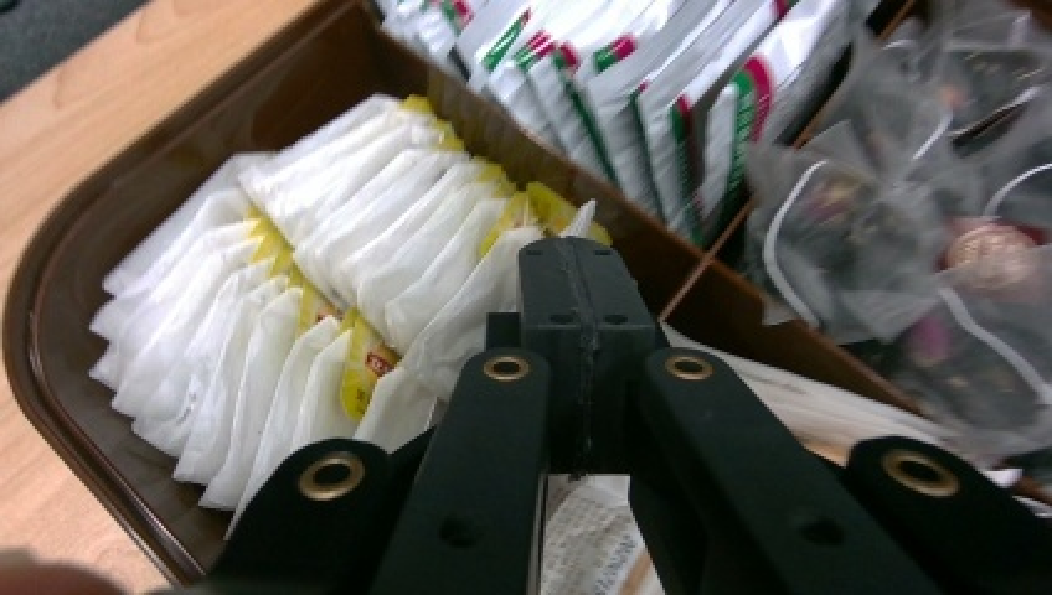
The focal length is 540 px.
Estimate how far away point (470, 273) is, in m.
0.151
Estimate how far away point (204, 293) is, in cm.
14.3
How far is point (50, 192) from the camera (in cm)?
20.1
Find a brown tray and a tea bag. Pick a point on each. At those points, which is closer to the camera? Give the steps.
Brown tray: at (331, 63), depth ≈ 16.1 cm
Tea bag: at (271, 340), depth ≈ 14.1 cm
Comparison: 14.1 < 16.1
Closer: tea bag
